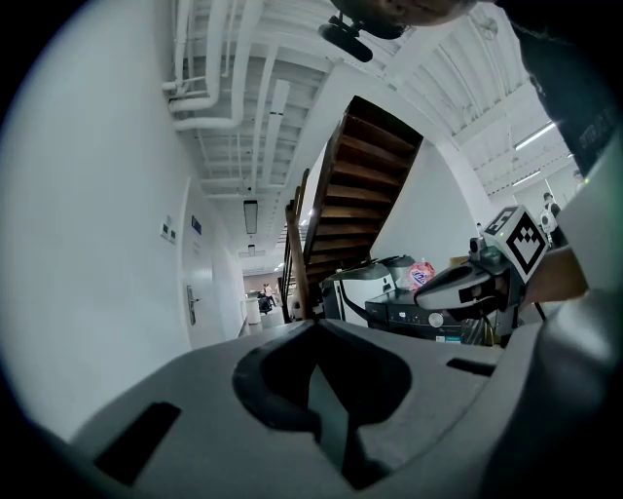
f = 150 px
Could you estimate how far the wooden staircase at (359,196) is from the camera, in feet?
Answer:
Roughly 5.9 feet.
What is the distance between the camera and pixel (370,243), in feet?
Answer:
I'd say 8.5 feet.
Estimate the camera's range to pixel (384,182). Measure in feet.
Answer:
5.9 feet, roughly.
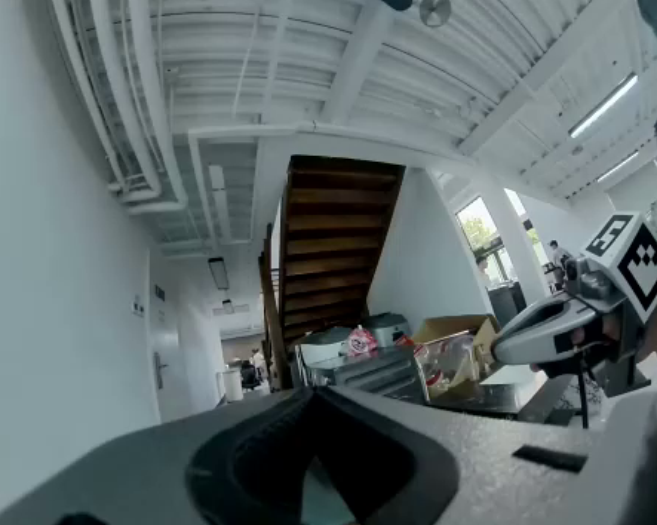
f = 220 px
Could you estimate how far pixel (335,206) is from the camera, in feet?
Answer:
Roughly 7.7 feet.
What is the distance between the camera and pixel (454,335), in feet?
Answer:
I'd say 5.0 feet.
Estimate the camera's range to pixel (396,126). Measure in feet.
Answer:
6.4 feet, roughly.
